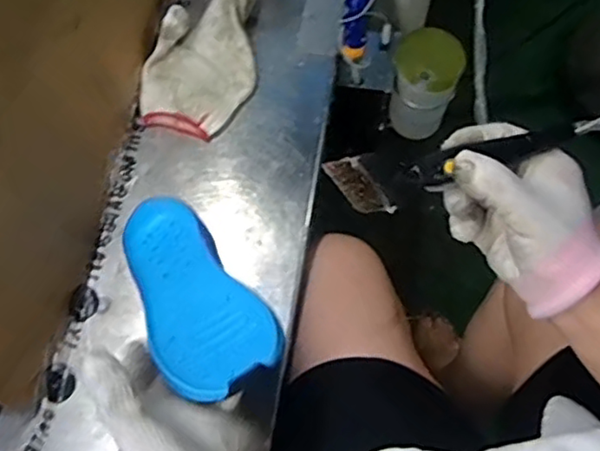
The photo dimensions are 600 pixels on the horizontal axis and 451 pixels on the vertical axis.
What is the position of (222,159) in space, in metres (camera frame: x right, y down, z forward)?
(-0.078, -0.067, 0.648)

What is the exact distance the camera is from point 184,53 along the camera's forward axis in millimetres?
675

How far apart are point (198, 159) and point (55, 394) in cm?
25.6

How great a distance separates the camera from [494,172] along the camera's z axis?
0.358 meters

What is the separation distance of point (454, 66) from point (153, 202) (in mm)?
376

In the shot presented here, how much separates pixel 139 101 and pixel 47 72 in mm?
154

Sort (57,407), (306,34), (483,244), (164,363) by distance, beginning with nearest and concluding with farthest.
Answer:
(483,244) < (164,363) < (57,407) < (306,34)

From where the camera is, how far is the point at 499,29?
1355mm

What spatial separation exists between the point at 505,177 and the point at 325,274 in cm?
29.8

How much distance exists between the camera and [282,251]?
61.5cm

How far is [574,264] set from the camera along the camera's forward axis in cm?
36.2

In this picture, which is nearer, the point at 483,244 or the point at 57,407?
the point at 483,244

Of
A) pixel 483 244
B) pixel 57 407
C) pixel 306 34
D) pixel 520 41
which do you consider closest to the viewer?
pixel 483 244

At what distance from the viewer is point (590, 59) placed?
1.392 meters

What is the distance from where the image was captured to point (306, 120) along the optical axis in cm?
66.4

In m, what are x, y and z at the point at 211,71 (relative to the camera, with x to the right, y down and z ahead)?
(-0.093, -0.162, 0.677)

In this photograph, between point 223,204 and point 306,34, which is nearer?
point 223,204

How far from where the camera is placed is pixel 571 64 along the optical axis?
1.385 m

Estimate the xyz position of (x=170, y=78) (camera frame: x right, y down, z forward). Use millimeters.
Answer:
(-134, -152, 667)

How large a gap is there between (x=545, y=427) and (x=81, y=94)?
0.465 meters

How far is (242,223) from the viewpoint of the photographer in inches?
24.49

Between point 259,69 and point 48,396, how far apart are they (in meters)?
0.379

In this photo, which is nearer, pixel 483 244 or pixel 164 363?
pixel 483 244
